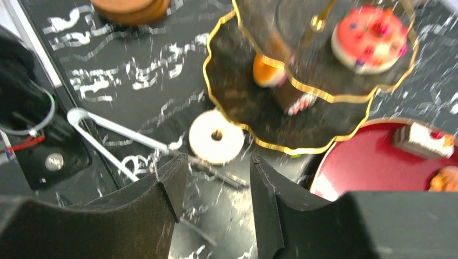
Which way would a fan aimed from the white donut at (216, 144) at the red donut at (370, 46) push the air, left or right as seen by the camera?

right

For someone being photographed and looking back at this camera, is the red donut at (370, 46) on their right or left?

left

Scanning the photo from top to bottom, which of the red donut at (370, 46) or the white donut at (216, 144) would you reach first?

the red donut

